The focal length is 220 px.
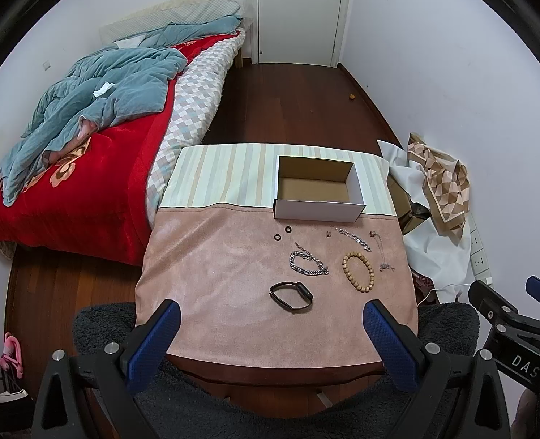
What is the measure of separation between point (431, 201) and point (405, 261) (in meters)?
0.572

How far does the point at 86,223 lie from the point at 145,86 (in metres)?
0.514

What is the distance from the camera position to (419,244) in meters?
0.783

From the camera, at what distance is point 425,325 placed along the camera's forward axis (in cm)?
35.5

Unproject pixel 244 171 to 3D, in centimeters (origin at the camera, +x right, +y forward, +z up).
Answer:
(-6.2, 54.0, 12.0)

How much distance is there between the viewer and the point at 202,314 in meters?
0.369

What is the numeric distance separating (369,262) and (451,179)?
676 mm

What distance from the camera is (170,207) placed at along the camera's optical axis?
487mm

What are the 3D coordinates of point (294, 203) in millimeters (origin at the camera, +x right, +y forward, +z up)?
(46, 423, 30)

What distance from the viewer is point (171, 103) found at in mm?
664

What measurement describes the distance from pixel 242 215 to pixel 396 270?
0.359 meters

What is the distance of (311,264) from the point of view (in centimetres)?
42.5

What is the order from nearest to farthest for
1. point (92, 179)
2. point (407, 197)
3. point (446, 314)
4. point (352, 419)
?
point (352, 419) → point (446, 314) → point (92, 179) → point (407, 197)

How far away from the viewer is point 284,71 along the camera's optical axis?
1.883 metres

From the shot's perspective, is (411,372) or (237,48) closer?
(411,372)

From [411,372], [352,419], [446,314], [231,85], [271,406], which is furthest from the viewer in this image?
[231,85]

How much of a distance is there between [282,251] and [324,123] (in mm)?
1260

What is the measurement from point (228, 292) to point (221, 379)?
0.545 feet

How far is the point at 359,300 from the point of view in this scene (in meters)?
0.385

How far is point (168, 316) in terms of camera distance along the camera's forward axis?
3.68 inches

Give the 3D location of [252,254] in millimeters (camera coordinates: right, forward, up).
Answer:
(-35, 434, -68)

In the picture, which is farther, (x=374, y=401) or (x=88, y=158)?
(x=88, y=158)

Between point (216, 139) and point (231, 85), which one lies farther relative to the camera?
point (231, 85)
